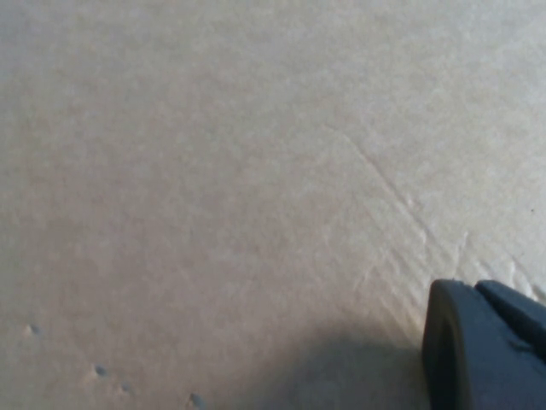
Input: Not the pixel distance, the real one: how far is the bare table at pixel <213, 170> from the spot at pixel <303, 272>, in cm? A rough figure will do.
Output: Roughly 4 centimetres.
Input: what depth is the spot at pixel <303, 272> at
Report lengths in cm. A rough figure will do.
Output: The depth is 12 centimetres.
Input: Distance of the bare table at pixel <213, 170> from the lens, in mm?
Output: Its depth is about 133 millimetres.
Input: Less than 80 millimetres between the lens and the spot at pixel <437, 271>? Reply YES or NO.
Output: NO
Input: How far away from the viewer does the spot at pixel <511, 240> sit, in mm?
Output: It's about 135 millimetres away.
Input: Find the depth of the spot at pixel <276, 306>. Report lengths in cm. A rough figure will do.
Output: Roughly 12 centimetres from the viewpoint.
